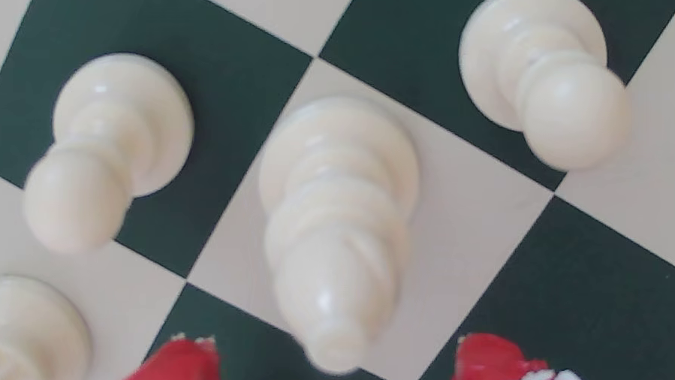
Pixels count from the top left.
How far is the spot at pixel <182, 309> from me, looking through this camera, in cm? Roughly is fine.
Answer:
13 centimeters
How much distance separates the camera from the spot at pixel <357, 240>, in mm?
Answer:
95 millimeters
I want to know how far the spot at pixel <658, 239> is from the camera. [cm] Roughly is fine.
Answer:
13 centimeters
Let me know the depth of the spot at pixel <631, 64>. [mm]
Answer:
116 millimeters
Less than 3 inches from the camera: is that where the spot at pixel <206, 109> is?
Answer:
no
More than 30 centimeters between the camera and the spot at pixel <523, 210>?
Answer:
no
